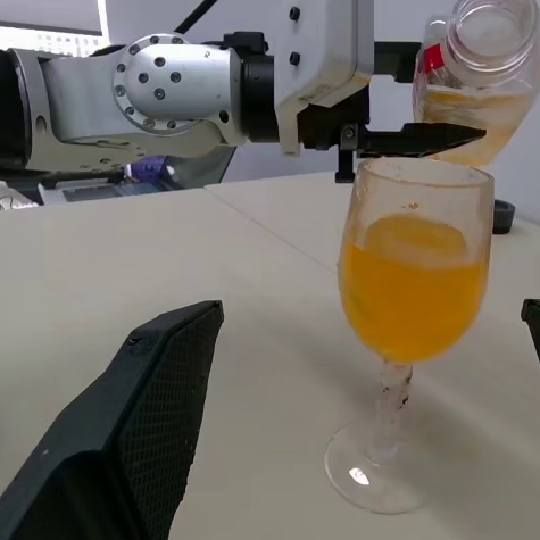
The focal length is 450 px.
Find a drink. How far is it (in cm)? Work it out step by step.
Pixel: (414, 283)
Edge pixels: (340, 272), (477, 309)
Size in pixels = √((477 - 340)² + (309 - 272)²) = 142 px
Real size ≈ 6.2 cm
Depth = focal length × real size / size in pixels = 450 × 6.2 / 142 = 19.6 cm
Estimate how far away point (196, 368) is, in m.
0.09
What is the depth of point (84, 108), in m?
0.23
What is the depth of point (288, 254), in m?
0.53
